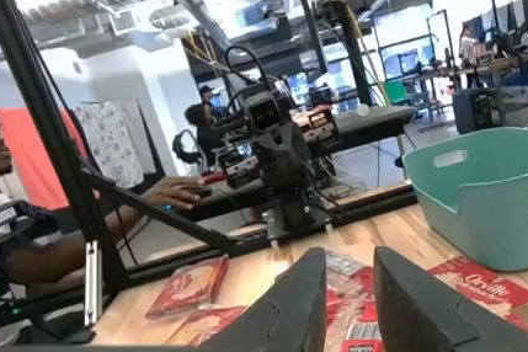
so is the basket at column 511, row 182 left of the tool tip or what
Nope
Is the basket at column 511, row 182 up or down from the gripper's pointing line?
Down
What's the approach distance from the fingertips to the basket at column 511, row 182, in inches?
Approximately 11.6 inches
